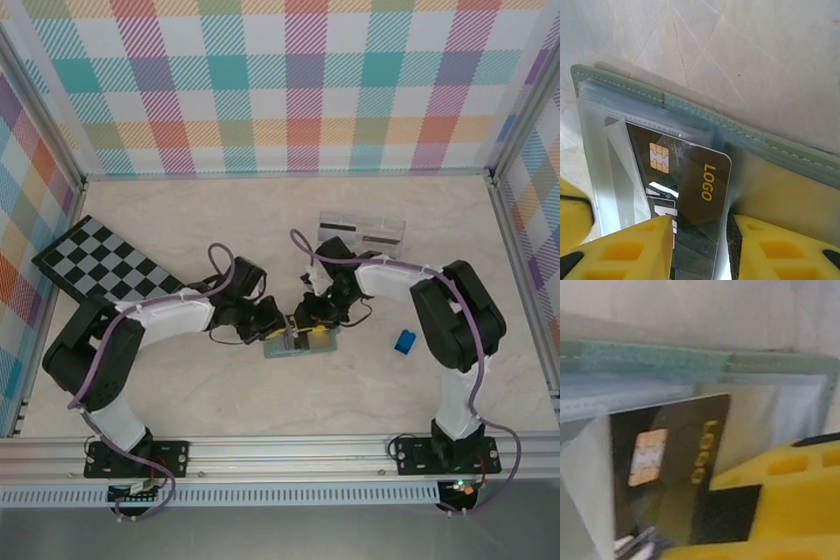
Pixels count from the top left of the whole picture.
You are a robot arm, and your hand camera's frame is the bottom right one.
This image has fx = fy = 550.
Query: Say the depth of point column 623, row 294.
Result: 109 mm
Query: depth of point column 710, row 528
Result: 140 mm
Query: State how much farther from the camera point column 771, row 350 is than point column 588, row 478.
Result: 53 mm
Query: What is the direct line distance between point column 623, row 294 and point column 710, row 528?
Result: 63 mm
